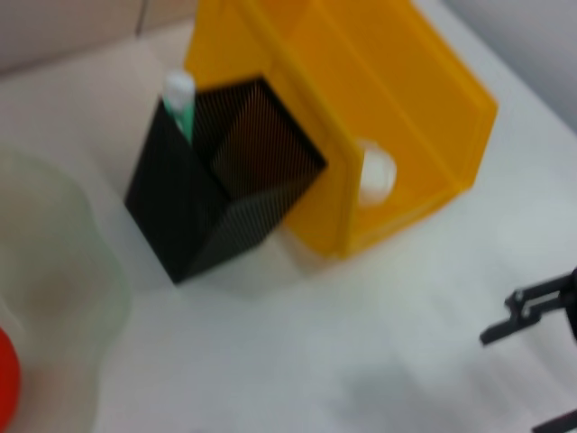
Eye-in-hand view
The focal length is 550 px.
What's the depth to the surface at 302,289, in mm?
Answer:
387 mm.
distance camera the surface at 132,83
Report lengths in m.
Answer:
0.421 m.
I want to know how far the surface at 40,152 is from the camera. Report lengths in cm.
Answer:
36.2 cm.
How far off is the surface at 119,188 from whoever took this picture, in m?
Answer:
0.371 m.
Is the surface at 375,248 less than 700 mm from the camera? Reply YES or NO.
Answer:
YES.
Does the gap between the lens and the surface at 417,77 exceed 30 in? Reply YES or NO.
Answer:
NO.
